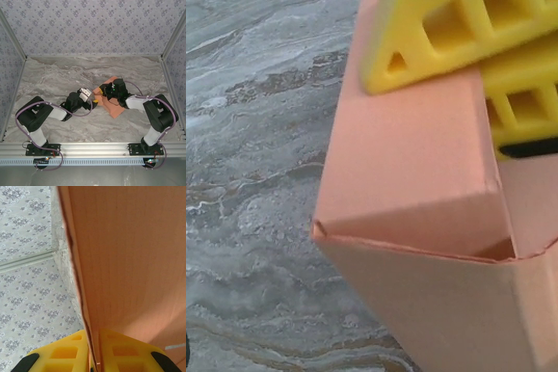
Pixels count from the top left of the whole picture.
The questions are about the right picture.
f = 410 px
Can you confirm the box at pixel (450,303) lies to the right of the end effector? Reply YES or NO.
YES

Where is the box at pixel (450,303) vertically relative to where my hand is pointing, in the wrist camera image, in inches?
Jog 0.6 inches up.

